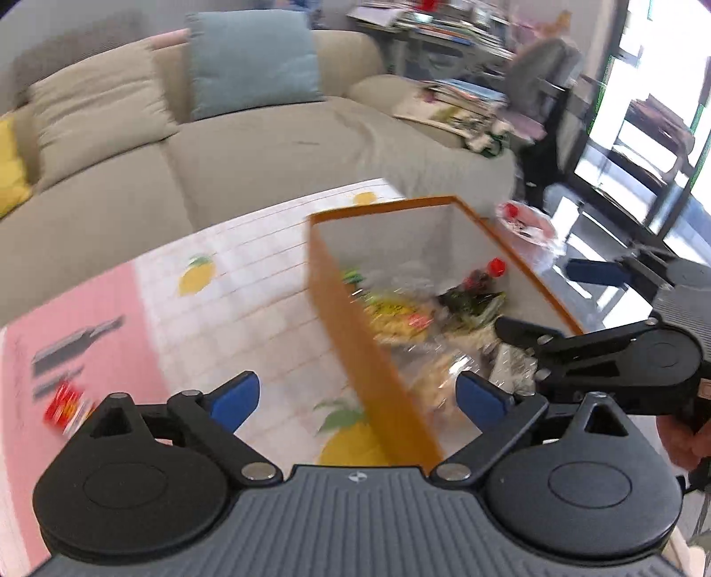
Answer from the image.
Operator: Is the spot at 385,307 nearer the camera than the spot at 333,126, or is it the reverse? Answer in JSON.
Robot: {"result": "spot at 385,307"}
Operator: Kindly provide the distance between the spot at 385,307 and the spot at 424,357. I need it in mm. Answer in JSON.
Robot: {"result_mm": 83}
Operator: Camera distance of the spot at 91,360 in mm? Answer in JSON.
Robot: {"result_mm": 318}
